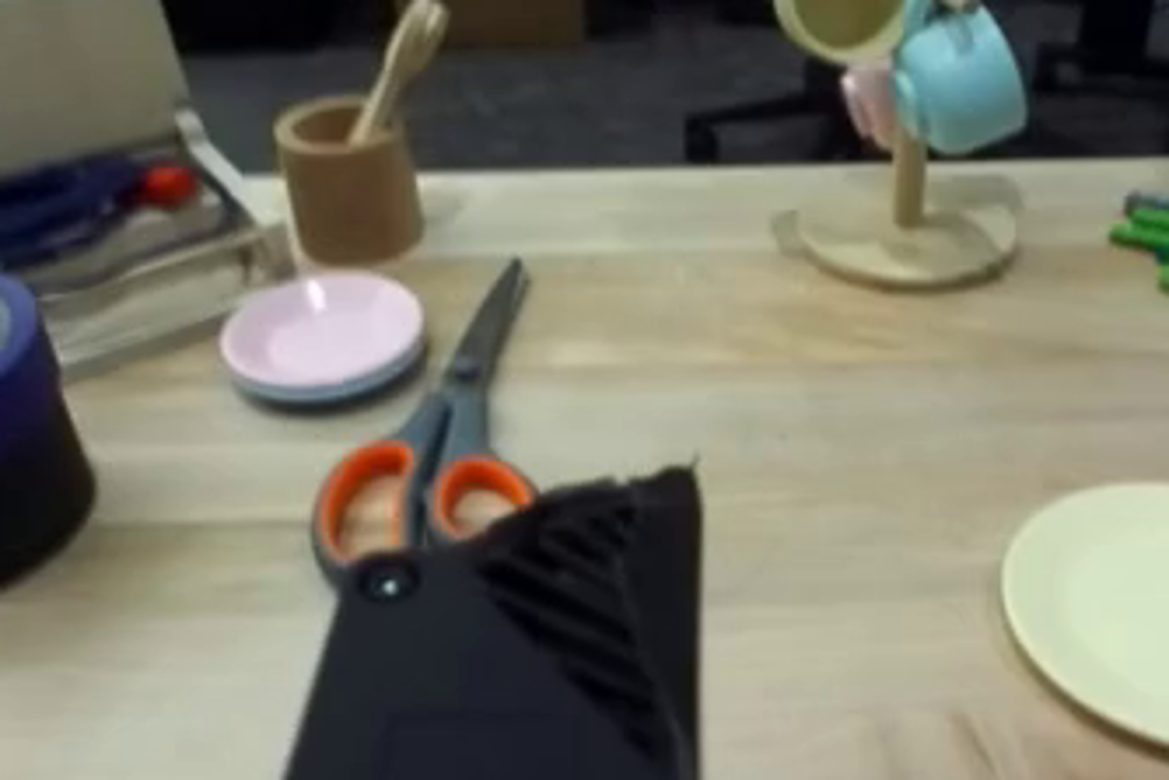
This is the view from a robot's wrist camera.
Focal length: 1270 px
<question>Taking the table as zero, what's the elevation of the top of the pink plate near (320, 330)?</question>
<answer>The top of the pink plate near (320, 330) is 0.017 m above the table.</answer>
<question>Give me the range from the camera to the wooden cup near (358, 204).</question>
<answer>Along the camera's viewing axis, the wooden cup near (358, 204) is 0.571 m out.</answer>
